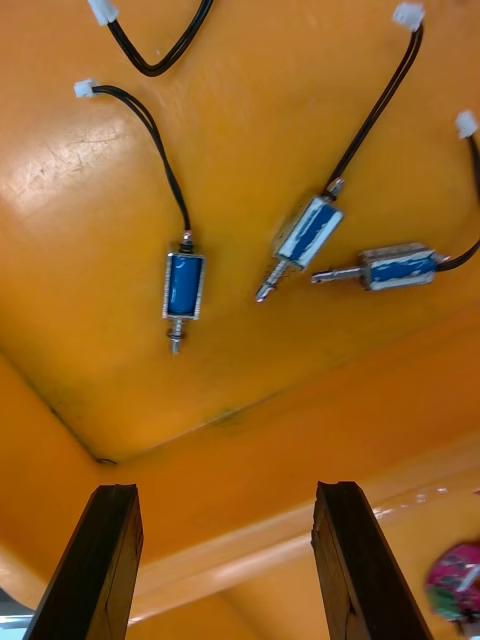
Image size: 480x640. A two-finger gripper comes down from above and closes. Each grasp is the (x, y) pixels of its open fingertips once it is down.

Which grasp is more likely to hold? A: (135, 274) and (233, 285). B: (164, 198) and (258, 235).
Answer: A

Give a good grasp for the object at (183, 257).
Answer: [[142, 274], [227, 284]]

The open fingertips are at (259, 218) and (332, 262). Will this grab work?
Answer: Yes

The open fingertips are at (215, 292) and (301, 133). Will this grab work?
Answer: No

